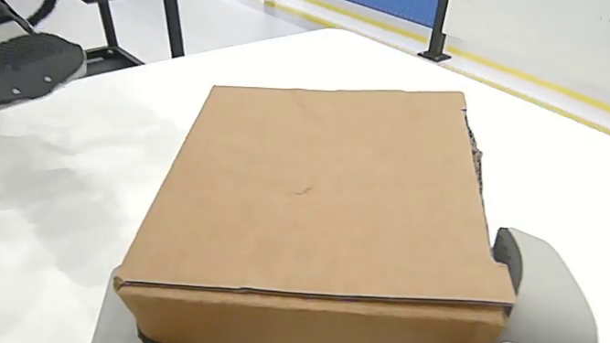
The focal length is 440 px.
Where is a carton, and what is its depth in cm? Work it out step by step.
Location: (315, 263)
Edges: (120, 266), (511, 276)
Span in pixels = √((511 − 120)² + (276 − 266)²) = 391 px
Actual span ≈ 8.0 cm
Distance = focal length × actual span ÷ span in pixels = 440 × 8.0 ÷ 391 = 9.0 cm
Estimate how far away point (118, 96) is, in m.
0.396
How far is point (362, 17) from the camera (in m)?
2.486
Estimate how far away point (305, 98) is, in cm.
13.2
